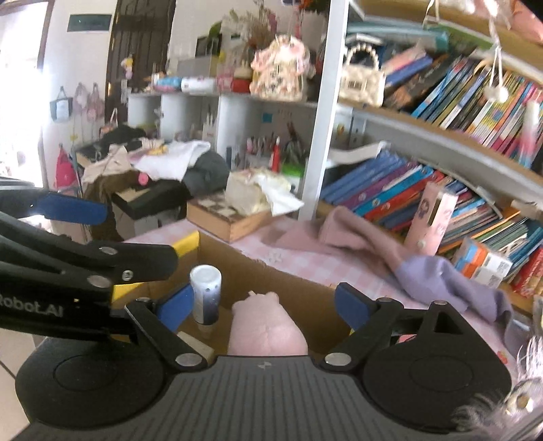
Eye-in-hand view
From the viewpoint of this photo, the box at (295, 283) is 28.2 centimetres away.
Depth-wise, of the bottle at (205, 293) and point (276, 81), the nearer is the bottle at (205, 293).
Of point (208, 229) and point (64, 259), the one in front from the camera's view is point (64, 259).
The camera's distance to point (148, 202) is greater than its distance to point (224, 285) by 28.9 centimetres.
From the box at (295, 283) to the bottle at (205, 293) it is 10.1 centimetres.
The range from the camera to point (446, 105) is 41.3 centimetres.
Point (446, 105) and point (224, 285) are 59.5 centimetres apart.
